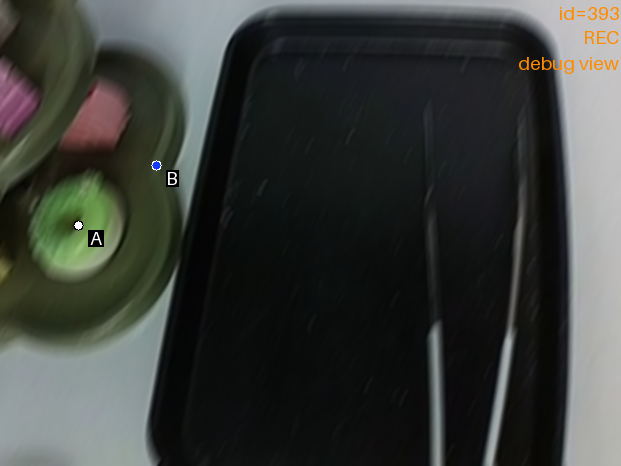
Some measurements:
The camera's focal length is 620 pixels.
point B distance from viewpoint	0.426 metres
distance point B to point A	0.071 metres
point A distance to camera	0.416 metres
